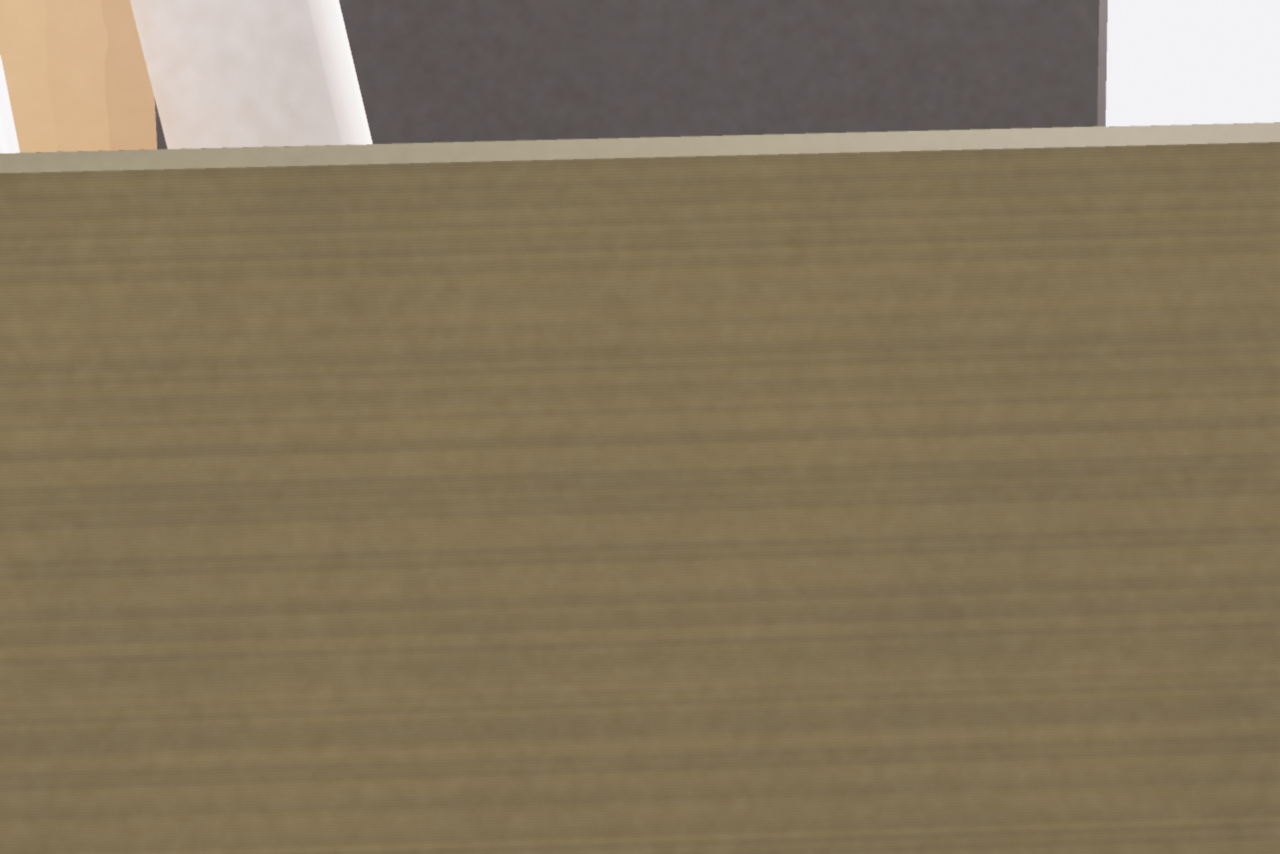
* **viewer distance to the surface at column 1006, row 13 (m):** 1.61
* **measured depth of the surface at column 940, row 39 (m):** 1.63
* **distance from camera to the surface at column 216, row 196 (m):** 0.75
